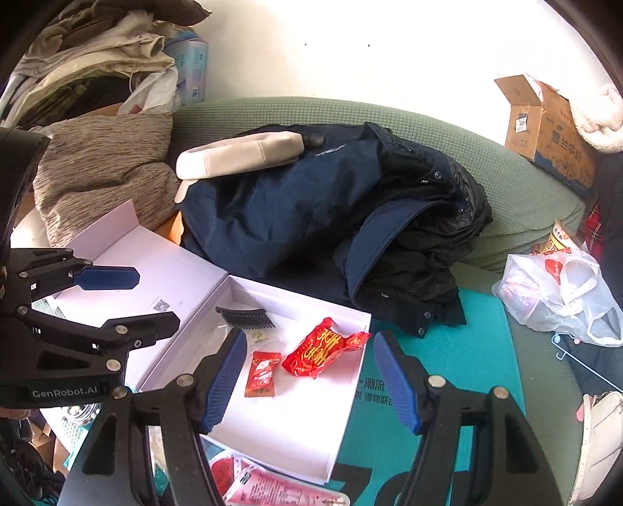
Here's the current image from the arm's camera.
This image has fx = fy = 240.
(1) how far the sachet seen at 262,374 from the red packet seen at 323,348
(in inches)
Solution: approximately 3.1 inches
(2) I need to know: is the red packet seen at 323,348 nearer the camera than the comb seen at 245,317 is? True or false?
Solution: true
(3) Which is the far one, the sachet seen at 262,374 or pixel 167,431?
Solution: the sachet seen at 262,374
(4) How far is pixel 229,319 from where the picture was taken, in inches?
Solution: approximately 11.8 inches
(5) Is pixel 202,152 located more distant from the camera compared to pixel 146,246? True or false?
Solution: false
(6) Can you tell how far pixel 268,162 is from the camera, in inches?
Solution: approximately 11.8 inches
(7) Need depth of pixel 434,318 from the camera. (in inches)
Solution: approximately 13.6 inches
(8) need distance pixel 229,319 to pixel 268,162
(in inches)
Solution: approximately 8.5 inches
